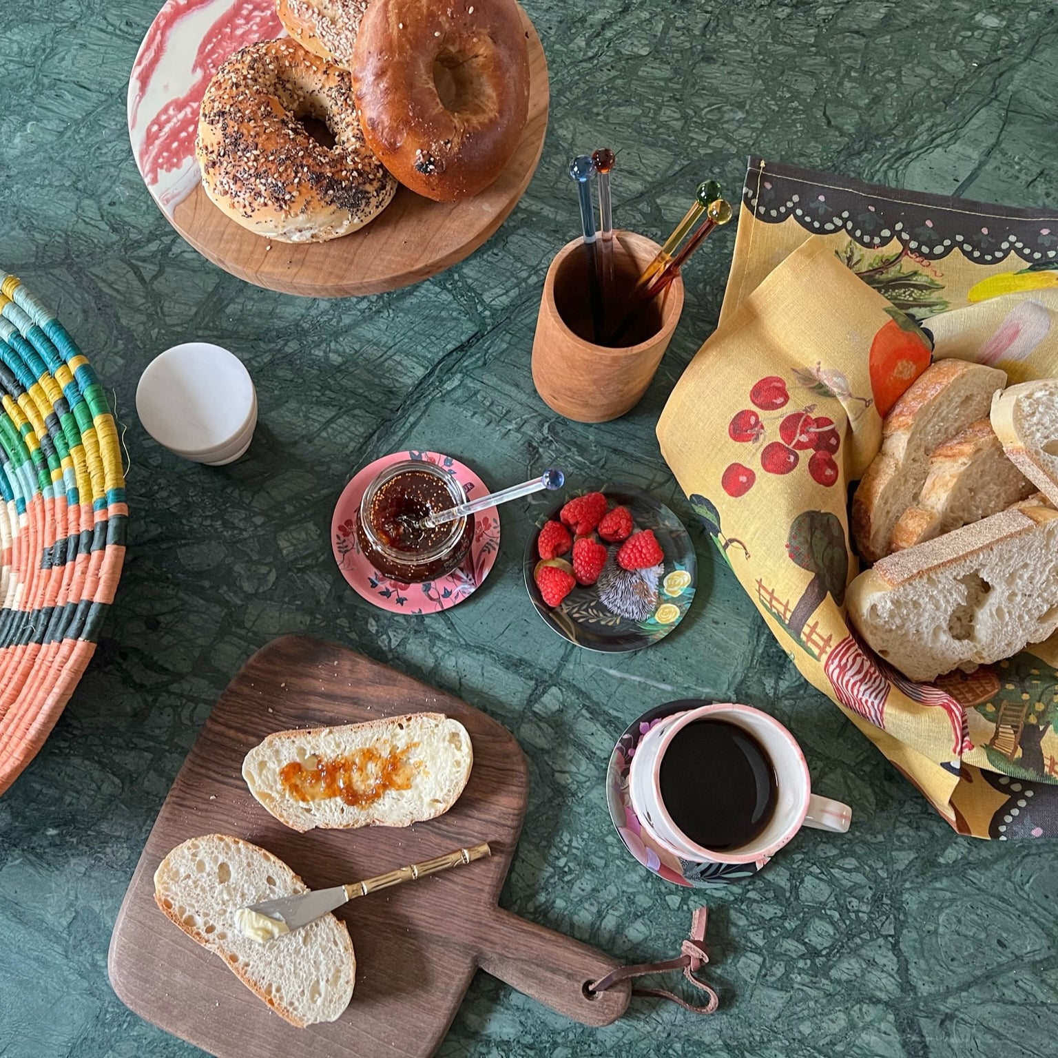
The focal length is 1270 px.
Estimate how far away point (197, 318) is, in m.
0.772
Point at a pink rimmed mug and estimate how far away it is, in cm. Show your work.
Location: (785, 773)
Edges: (629, 771), (851, 809)
Size in pixels = sqrt((851 - 629)^2 + (809 - 771)^2) = 225 px
Real size ≈ 12.0 cm
Distance = focal length * real size / size in pixels = 1270 * 12.0 / 225 = 67.7 cm
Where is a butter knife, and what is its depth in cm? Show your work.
Location: (339, 895)
Edges: (239, 929), (489, 848)
Size in pixels = sqrt((489 - 239)^2 + (929 - 848)^2) = 263 px
Real size ≈ 14.2 cm
Distance = focal length * real size / size in pixels = 1270 * 14.2 / 263 = 68.6 cm
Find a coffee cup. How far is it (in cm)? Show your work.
Location: (726, 785)
Edges: (631, 766), (851, 815)
Size in pixels = sqrt((851 - 631)^2 + (815 - 766)^2) = 225 px
Real size ≈ 12.2 cm
Distance = focal length * real size / size in pixels = 1270 * 12.2 / 225 = 68.9 cm
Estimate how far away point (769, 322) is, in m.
0.695
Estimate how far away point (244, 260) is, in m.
0.693
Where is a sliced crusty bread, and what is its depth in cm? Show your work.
Location: (361, 773)
Edges: (246, 783), (473, 760)
Size in pixels = sqrt((473 - 246)^2 + (783 - 760)^2) = 228 px
Real size ≈ 12.7 cm
Distance = focal length * real size / size in pixels = 1270 * 12.7 / 228 = 70.7 cm
